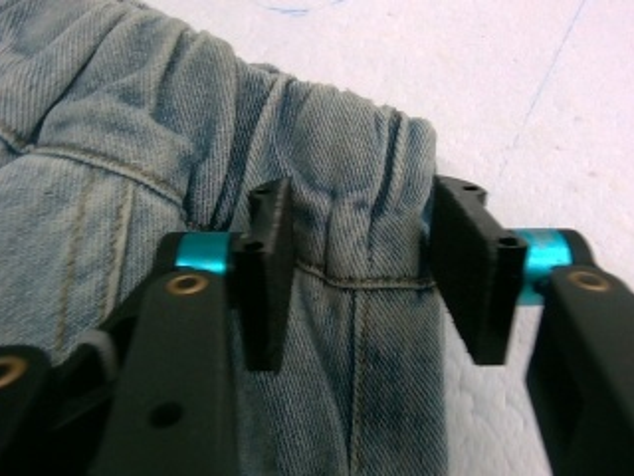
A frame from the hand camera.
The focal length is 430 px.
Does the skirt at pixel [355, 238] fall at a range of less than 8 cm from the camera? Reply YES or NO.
NO

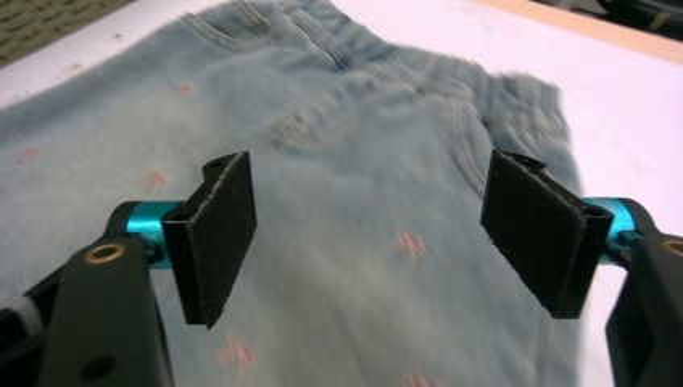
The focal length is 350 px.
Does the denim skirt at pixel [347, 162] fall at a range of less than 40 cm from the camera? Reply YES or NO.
YES

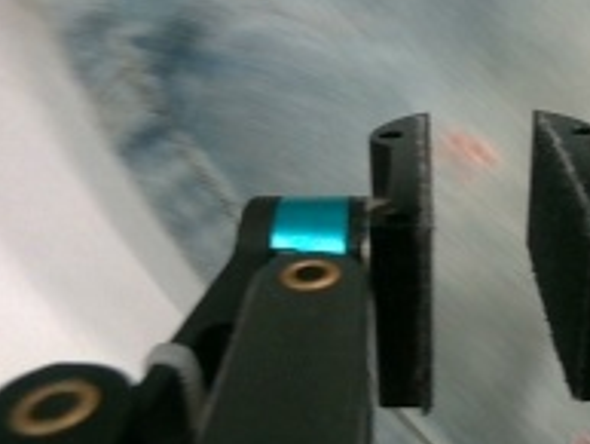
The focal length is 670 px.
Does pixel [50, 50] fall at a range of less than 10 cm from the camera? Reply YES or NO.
NO

